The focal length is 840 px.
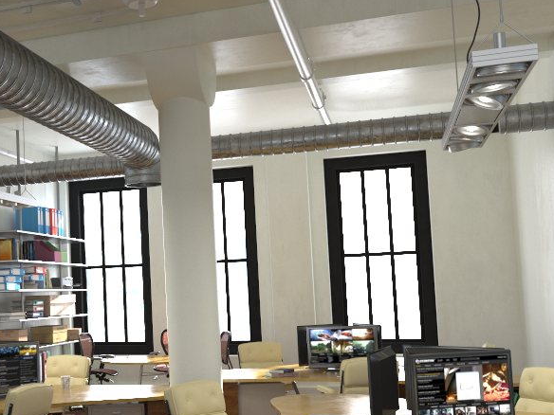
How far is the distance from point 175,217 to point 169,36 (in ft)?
5.80

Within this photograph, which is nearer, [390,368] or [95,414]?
[390,368]

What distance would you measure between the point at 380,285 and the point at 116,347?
882cm

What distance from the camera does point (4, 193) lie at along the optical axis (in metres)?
9.11

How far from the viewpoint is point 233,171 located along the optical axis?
15.3 metres

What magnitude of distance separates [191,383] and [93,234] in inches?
573

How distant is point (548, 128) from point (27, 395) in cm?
680

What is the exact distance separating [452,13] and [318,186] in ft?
23.8

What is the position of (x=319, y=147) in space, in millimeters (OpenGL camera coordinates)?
(484, 736, -10909)

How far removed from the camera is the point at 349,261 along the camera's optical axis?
22237 millimetres

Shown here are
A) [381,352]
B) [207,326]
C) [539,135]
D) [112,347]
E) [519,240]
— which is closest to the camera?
[381,352]

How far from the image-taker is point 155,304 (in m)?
15.1

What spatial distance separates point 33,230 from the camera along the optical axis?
1326 centimetres

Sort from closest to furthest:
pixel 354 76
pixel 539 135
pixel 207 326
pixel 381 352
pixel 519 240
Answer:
pixel 381 352 < pixel 207 326 < pixel 354 76 < pixel 539 135 < pixel 519 240

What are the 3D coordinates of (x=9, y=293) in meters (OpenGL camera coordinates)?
(-4.23, -1.39, -13.13)

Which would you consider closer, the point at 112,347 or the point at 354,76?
the point at 354,76

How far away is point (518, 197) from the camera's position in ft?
45.6

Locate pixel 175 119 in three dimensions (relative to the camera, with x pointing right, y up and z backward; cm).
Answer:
(-99, 88, -849)

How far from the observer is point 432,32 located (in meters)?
8.73

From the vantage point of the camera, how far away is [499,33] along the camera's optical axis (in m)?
4.98

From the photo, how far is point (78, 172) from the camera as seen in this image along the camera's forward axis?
11.9 m

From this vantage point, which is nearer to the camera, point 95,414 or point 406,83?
point 95,414

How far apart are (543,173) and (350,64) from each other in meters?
2.82
